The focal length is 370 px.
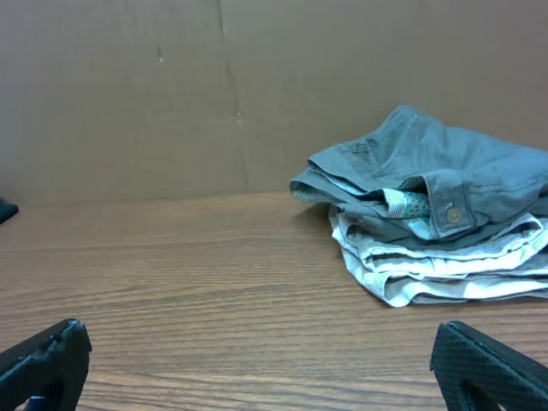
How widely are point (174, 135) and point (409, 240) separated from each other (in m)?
0.403

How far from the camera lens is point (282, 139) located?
1.951ft

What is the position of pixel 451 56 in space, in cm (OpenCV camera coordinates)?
(24.6, -20.7, 51.9)

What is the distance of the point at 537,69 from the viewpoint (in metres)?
0.520

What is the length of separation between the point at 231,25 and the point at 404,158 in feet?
0.990

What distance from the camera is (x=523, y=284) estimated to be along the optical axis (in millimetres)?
347

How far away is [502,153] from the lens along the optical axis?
1.472 ft

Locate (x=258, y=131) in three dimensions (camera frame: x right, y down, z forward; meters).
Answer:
(-0.025, -0.118, 0.591)

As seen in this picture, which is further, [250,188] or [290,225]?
[250,188]

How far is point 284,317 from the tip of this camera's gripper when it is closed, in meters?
0.279

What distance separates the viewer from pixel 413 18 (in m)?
0.501

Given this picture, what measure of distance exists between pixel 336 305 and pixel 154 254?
25.7 cm

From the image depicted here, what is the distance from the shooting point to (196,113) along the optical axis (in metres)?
0.583

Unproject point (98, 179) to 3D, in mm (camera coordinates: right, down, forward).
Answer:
(-316, -46, 654)

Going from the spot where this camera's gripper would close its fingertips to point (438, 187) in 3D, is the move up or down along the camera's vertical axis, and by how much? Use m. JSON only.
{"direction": "up", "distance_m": 0.051}

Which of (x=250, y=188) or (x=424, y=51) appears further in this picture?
(x=250, y=188)

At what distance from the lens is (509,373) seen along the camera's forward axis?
6.9cm

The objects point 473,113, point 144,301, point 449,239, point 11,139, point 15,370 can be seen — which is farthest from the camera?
point 11,139

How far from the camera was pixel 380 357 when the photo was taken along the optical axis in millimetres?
311

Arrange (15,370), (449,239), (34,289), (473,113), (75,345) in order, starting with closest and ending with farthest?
(15,370), (75,345), (449,239), (34,289), (473,113)

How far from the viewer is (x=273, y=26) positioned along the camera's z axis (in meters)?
0.517

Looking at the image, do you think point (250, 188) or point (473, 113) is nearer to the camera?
point (473, 113)

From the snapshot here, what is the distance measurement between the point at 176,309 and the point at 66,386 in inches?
12.48

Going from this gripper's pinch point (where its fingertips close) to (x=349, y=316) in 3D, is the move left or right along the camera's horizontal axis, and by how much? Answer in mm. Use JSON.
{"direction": "right", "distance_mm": 76}

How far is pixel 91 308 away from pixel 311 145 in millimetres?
387

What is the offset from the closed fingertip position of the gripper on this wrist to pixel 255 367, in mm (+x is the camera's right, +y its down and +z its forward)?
(-12, 103, 219)

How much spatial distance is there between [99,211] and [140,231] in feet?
0.447
